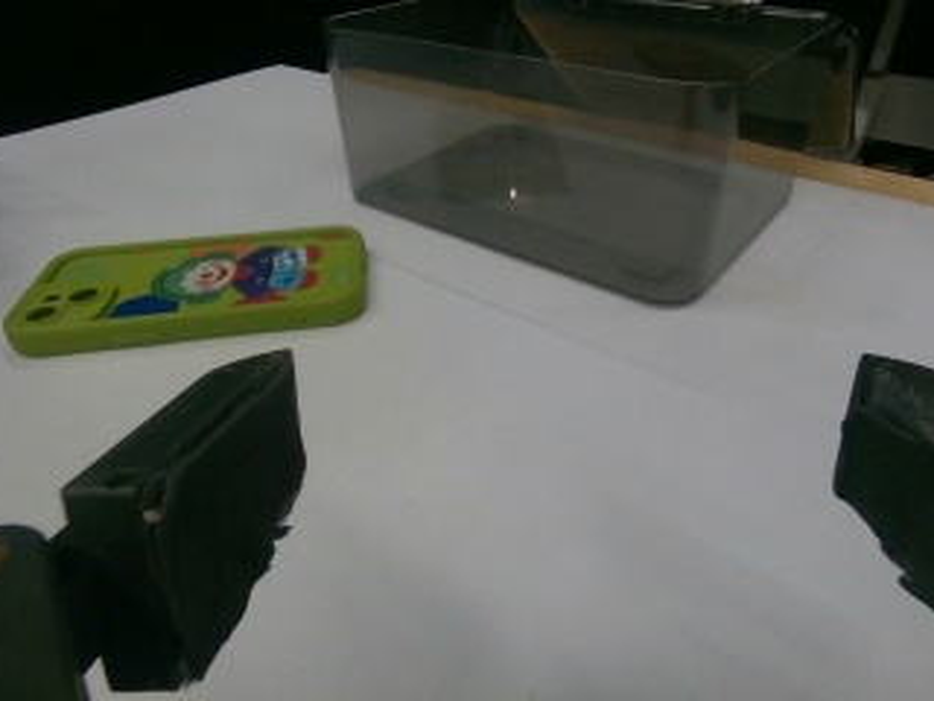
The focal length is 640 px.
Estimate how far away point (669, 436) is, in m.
0.223
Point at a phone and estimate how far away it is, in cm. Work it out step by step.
Location: (150, 293)
Edges: (13, 307), (365, 269)
Apparent size = √((365 - 13)² + (307 - 269)²) = 354 px
Actual size ≈ 15.2 cm
Distance = focal length · actual size / apparent size = 640 · 15.2 / 354 = 27.5 cm
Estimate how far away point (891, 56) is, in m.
1.413
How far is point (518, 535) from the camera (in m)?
0.192
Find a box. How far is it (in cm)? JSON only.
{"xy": [550, 118], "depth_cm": 27.2}
